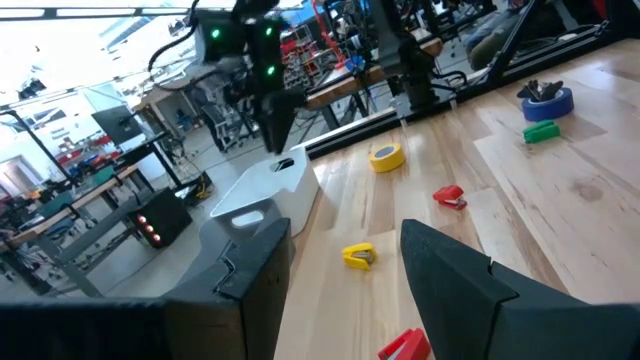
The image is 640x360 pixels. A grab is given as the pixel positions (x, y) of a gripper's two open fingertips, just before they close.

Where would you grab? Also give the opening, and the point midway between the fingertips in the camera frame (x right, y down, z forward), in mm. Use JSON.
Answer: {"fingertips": [[515, 142], [568, 129]], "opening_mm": 62, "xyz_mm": [296, -64, 434]}

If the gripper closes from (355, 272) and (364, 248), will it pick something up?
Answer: Yes

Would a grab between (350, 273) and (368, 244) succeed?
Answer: Yes

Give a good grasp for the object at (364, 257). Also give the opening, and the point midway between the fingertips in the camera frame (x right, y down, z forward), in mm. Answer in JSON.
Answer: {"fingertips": [[359, 281], [378, 239]], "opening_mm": 69, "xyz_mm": [55, 89, 382]}

